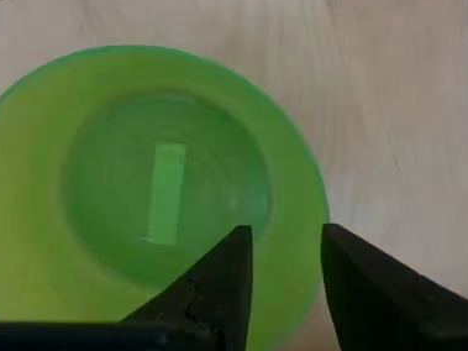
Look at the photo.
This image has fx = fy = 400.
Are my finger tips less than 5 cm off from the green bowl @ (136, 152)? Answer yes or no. no
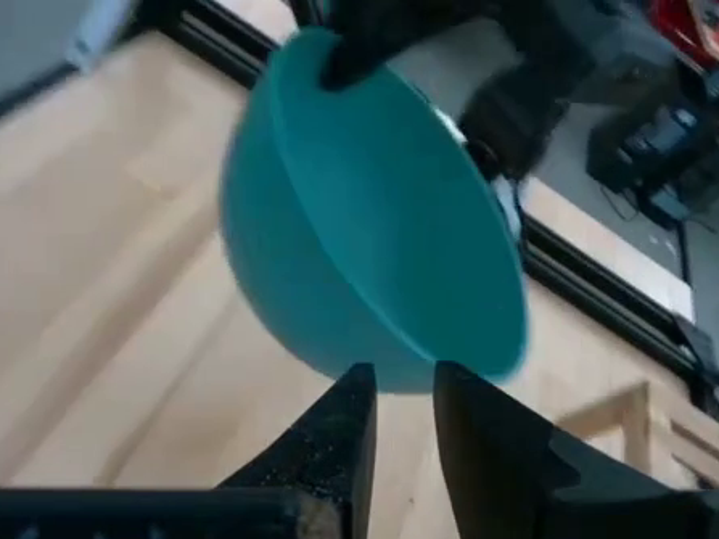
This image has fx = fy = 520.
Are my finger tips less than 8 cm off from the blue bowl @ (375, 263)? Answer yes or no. no
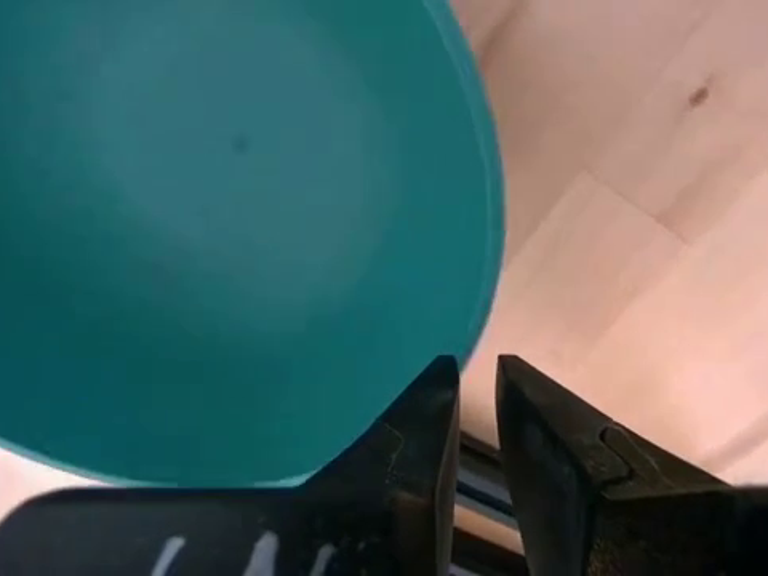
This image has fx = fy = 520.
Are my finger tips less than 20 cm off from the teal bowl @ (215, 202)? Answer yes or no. yes
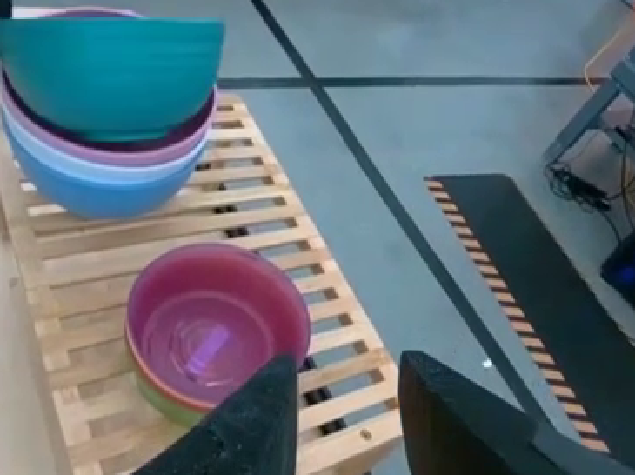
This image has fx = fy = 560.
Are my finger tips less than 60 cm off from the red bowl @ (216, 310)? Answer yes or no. yes
